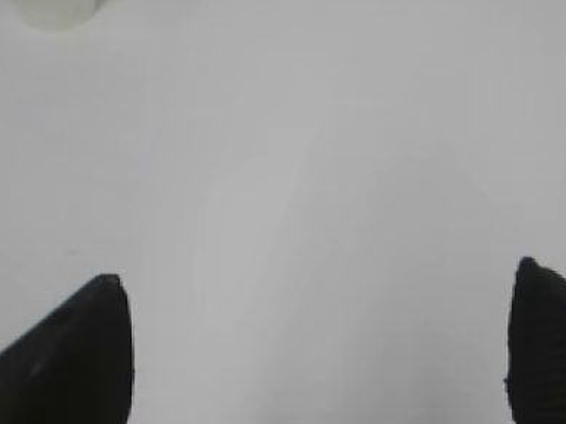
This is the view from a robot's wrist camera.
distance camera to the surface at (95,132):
434 mm.
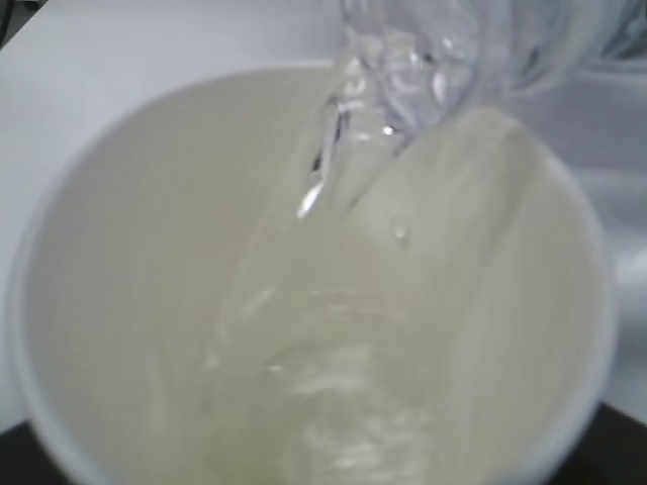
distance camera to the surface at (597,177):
212 mm.
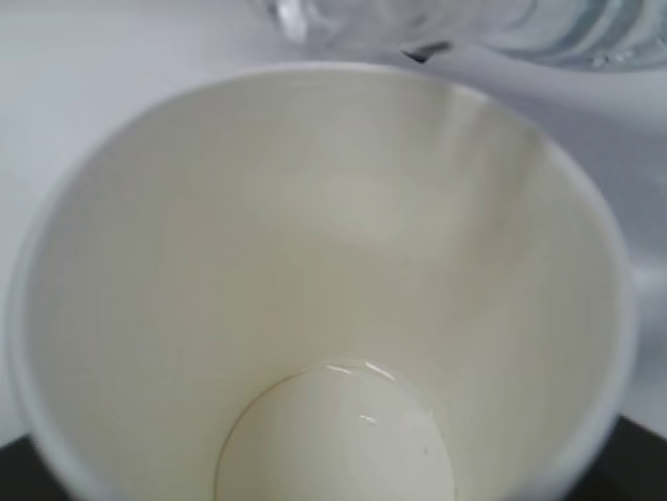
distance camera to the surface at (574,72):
289 mm.
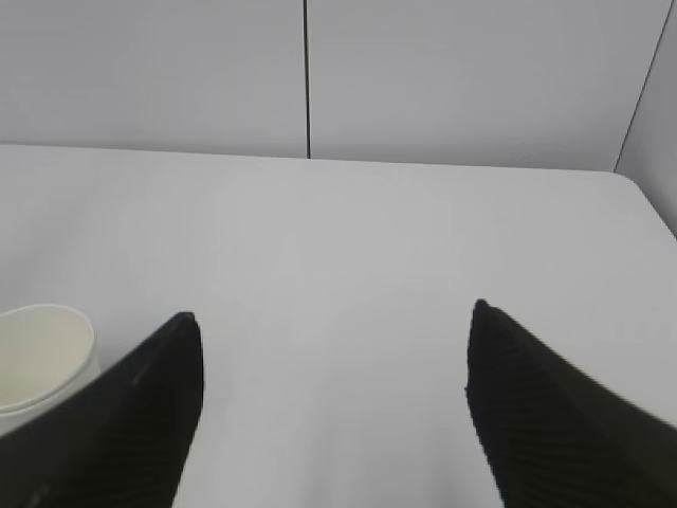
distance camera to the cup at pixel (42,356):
306 mm.
